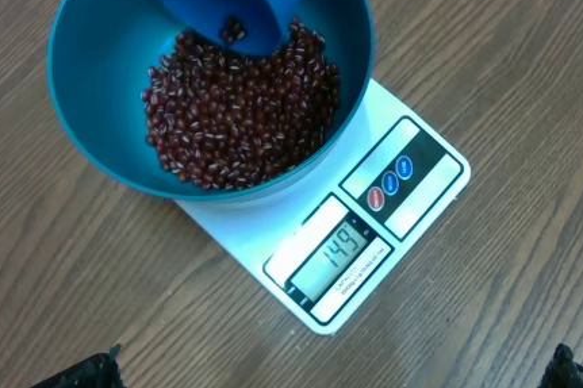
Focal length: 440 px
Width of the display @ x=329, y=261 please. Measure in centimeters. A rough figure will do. 2cm
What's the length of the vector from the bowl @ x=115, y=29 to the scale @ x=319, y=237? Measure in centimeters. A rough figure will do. 17cm
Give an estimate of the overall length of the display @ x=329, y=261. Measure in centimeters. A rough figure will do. 5cm
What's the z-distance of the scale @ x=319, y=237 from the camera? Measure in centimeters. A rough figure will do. 28cm
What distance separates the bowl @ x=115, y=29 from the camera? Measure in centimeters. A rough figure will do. 26cm
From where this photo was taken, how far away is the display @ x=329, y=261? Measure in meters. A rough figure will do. 0.28m
